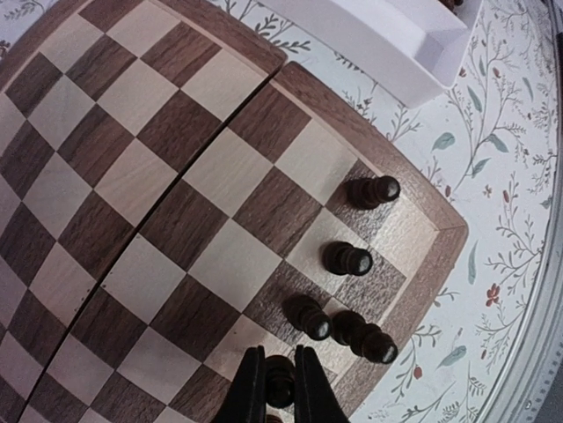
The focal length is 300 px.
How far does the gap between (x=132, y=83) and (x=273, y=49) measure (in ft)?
0.237

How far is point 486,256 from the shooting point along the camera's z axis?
0.187m

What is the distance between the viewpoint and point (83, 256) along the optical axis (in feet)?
0.374

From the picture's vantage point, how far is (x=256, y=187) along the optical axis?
13.2cm

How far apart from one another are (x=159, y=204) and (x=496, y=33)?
34.5 cm

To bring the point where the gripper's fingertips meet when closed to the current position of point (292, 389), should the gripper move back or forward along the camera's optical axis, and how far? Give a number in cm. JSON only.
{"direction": "back", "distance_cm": 2.7}

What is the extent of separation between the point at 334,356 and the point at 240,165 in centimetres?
10.2

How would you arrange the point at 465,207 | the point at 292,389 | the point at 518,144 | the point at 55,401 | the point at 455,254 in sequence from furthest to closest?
the point at 518,144, the point at 465,207, the point at 455,254, the point at 55,401, the point at 292,389

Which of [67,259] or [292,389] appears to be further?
[67,259]

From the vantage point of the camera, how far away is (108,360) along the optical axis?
0.112 m

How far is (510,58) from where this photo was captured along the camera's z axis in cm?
21.9

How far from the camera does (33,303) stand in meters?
0.106

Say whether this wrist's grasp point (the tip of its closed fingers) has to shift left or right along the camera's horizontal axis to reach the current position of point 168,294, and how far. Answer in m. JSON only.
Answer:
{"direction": "left", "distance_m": 0.048}

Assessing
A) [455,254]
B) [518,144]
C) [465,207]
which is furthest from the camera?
[518,144]

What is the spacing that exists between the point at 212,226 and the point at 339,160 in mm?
67

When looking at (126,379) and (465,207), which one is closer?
(126,379)

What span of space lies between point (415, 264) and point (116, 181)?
0.500ft

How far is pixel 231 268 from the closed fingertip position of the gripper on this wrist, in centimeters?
4.7

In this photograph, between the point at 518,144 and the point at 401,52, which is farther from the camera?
the point at 518,144

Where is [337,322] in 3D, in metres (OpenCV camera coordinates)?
(0.027, 0.053, 0.129)

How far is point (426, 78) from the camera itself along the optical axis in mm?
147

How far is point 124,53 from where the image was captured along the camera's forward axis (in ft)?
0.409

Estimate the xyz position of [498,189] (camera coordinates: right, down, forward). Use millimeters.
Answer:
(174, -15, 194)

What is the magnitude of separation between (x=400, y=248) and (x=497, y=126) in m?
0.161

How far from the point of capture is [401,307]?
0.467 ft

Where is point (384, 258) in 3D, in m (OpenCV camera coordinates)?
(0.053, 0.025, 0.142)

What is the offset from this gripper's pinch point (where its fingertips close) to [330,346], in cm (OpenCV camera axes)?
(2.4, 1.5, 4.0)
